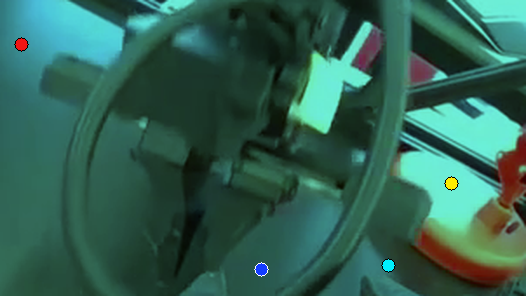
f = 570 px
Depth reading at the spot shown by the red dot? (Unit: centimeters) 43.8 centimetres
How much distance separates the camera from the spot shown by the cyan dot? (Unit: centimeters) 42.6 centimetres
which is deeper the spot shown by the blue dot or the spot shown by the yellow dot the spot shown by the yellow dot
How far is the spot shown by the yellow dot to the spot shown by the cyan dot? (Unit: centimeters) 13.5 centimetres
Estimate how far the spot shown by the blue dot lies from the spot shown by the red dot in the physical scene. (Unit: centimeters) 25.9 centimetres
